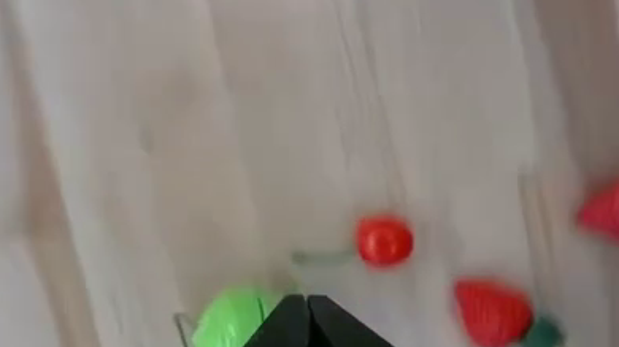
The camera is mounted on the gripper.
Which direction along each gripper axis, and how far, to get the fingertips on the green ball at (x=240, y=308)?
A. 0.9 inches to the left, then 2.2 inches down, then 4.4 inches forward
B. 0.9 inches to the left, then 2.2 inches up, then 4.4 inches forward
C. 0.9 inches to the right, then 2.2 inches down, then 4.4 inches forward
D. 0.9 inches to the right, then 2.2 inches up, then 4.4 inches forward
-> A
